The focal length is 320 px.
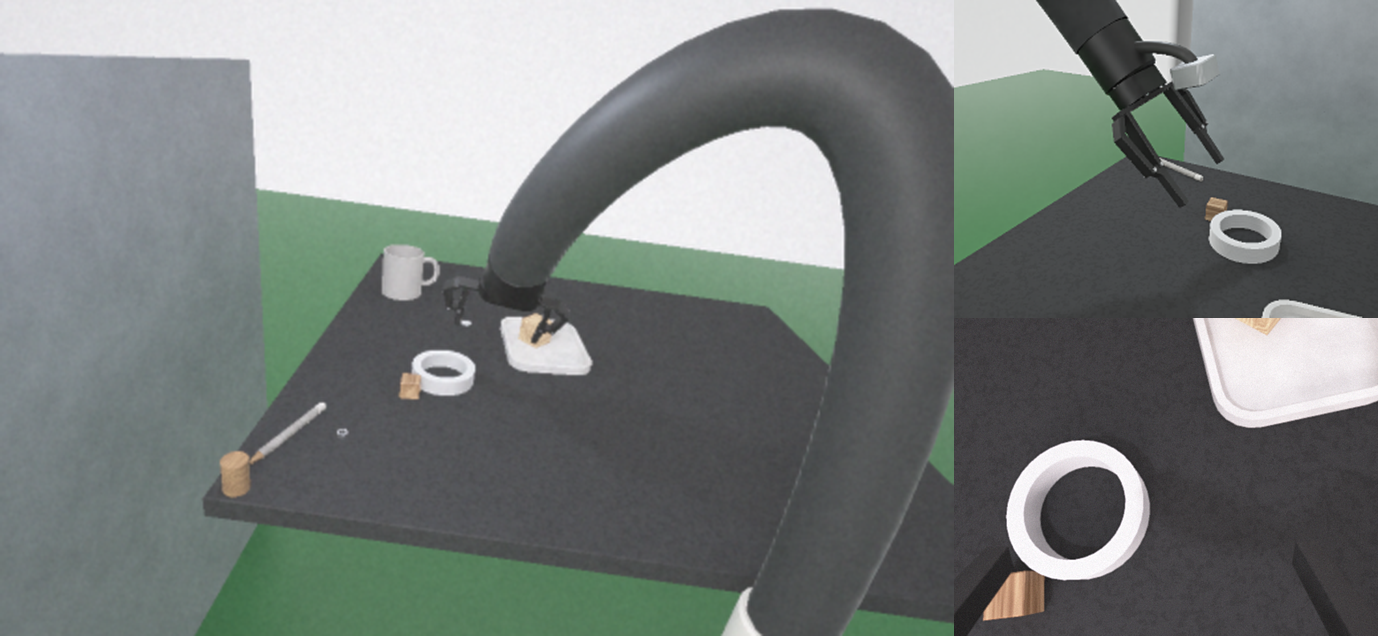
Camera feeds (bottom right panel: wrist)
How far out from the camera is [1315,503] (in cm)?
23.4

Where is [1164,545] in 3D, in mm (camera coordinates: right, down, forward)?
(-1, 51, 241)

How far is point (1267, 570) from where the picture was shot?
0.740 feet

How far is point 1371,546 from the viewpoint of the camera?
22.0 cm

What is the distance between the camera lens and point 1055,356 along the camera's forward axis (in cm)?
30.6

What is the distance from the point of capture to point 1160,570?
0.775 feet

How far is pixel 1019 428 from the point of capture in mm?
288

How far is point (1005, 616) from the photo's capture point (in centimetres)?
21.5

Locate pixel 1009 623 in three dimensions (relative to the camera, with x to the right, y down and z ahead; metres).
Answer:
(-0.114, 0.107, 0.241)

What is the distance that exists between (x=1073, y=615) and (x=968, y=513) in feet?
0.404

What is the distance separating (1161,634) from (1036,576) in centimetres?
9.8

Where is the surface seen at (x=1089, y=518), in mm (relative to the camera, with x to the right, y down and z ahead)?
(-60, 32, 255)

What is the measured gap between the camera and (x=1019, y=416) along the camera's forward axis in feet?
0.958

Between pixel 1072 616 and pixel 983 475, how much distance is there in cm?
14.1

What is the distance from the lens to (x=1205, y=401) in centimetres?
27.1
